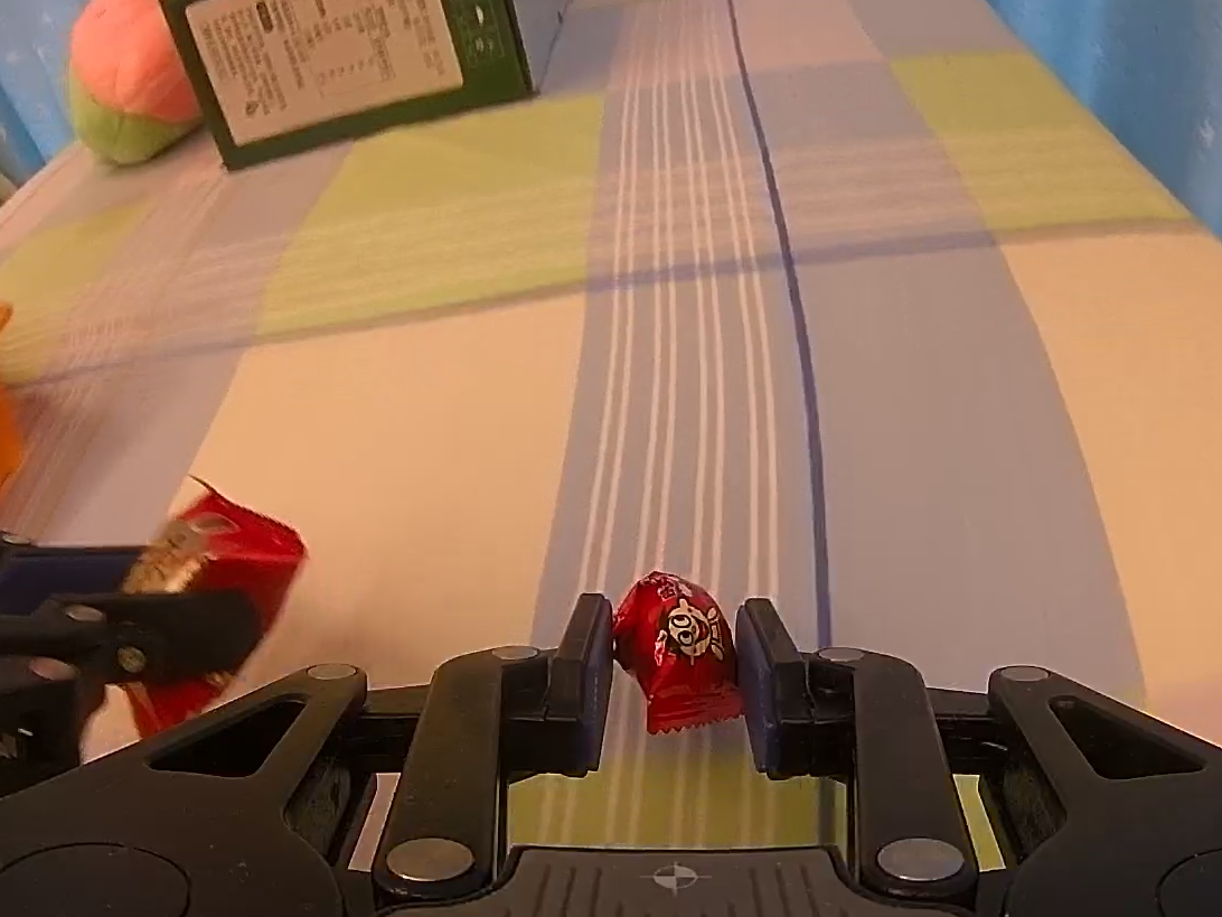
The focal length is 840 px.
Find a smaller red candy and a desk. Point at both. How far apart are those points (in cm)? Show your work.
Smaller red candy: at (683, 646), depth ≈ 12.5 cm
Desk: at (1069, 372), depth ≈ 23.4 cm
Difference in the image plane ≈ 12.8 cm
Depth difference = 23.4 - 12.5 = 10.9 cm
Straight-line distance = √(difference in the image plane² + depth difference²) = √(12.8² + 10.9²) = 16.8 cm
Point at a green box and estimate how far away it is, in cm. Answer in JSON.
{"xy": [353, 36], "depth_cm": 39.6}
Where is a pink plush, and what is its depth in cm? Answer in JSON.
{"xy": [129, 75], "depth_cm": 42.5}
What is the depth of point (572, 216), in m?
0.335
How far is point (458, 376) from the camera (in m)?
0.278
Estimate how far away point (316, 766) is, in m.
0.069
